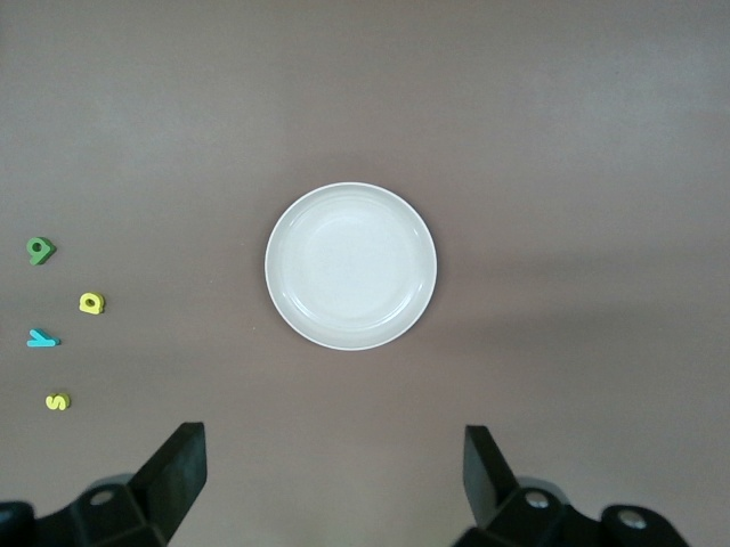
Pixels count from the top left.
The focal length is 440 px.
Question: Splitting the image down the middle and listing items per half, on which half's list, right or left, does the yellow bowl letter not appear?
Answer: right

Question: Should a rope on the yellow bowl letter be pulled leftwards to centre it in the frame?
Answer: no

